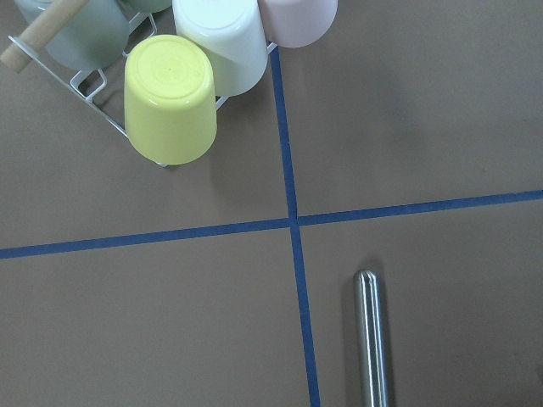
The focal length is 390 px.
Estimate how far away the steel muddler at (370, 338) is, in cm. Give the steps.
True span ≈ 2.3 cm
Endpoints: (360, 339), (383, 337)
Apparent span = sqrt((383 - 360)^2 + (339 - 337)^2) = 23 px
Depth = focal length * true span / apparent span = 390 * 2.3 / 23 = 39.0 cm
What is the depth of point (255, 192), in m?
0.410
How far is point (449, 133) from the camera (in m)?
0.417
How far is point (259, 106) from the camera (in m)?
0.419
